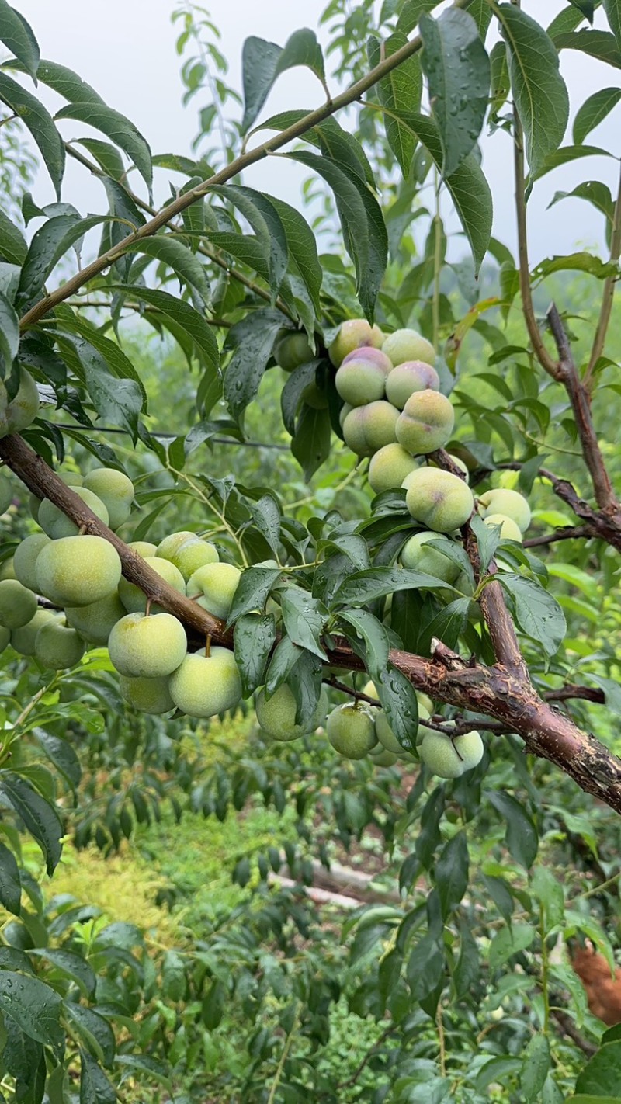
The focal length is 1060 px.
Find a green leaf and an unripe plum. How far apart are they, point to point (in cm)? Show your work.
Green leaf: at (356, 227), depth ≈ 55.3 cm
Unripe plum: at (78, 570), depth ≈ 54.7 cm
Offset in the image plane ≈ 22.9 cm
Depth offset = 55.3 - 54.7 = 0.6 cm
Straight-line distance = √(offset in the image plane² + depth offset²) = √(22.9² + 0.6²) = 22.9 cm
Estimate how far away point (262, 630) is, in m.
0.568
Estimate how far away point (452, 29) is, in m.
0.448
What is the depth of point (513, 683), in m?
0.566
